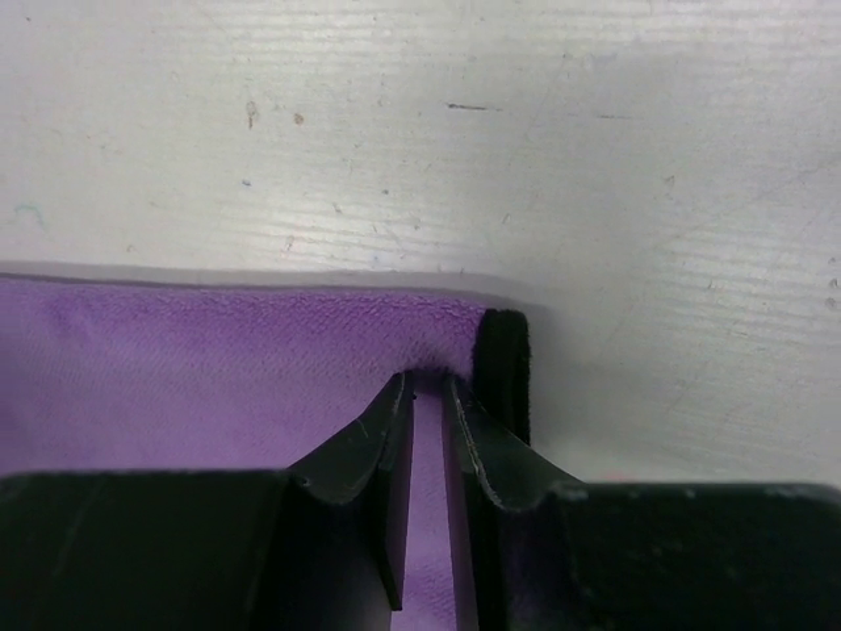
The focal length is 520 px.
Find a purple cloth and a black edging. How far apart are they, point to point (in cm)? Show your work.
Purple cloth: pixel (124, 377), depth ≈ 19.8 cm
Black edging: pixel (501, 351), depth ≈ 14.4 cm
Offset in the image plane ≈ 13.8 cm
Depth offset = 19.8 - 14.4 = 5.4 cm
Distance = √(offset in the image plane² + depth offset²) = √(13.8² + 5.4²) = 14.8 cm
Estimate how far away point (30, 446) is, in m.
0.236
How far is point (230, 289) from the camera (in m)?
0.171
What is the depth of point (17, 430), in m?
0.234
